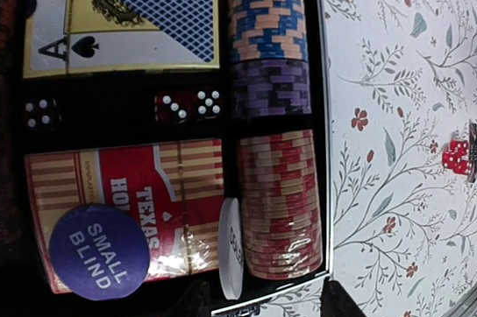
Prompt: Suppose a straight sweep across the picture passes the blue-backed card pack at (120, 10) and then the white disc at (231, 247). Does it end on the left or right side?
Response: right

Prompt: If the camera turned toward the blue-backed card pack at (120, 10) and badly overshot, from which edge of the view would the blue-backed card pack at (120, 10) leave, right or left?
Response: right

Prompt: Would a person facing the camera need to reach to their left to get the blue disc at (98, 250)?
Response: no

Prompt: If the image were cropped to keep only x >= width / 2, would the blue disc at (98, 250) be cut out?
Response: yes

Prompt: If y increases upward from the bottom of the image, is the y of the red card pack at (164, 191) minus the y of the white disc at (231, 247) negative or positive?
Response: positive

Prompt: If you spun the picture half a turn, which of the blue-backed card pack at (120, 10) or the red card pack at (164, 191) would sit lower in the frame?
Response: the blue-backed card pack

